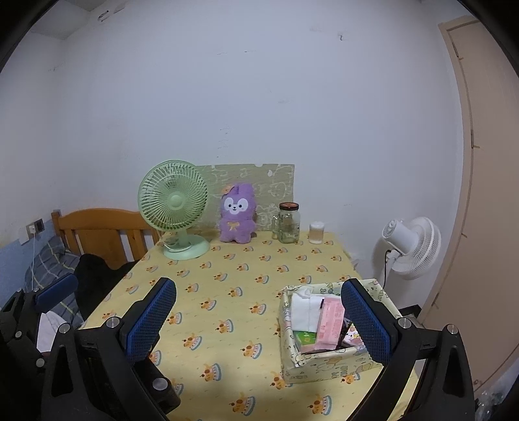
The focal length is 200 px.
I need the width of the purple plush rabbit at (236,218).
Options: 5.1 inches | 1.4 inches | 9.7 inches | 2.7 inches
5.1 inches
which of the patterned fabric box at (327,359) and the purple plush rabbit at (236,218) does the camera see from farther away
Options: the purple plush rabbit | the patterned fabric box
the purple plush rabbit
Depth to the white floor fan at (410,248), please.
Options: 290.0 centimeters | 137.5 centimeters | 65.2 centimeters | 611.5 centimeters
65.2 centimeters
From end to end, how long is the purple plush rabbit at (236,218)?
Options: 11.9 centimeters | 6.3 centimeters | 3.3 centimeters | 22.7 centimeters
22.7 centimeters
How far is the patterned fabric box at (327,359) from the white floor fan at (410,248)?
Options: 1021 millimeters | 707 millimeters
707 millimeters
